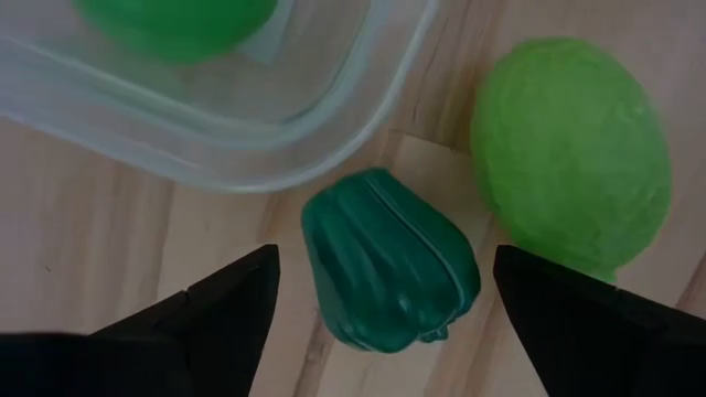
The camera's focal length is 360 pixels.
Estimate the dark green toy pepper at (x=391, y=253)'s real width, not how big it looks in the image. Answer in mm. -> 43 millimeters
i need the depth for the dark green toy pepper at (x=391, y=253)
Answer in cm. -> 9.4 centimeters
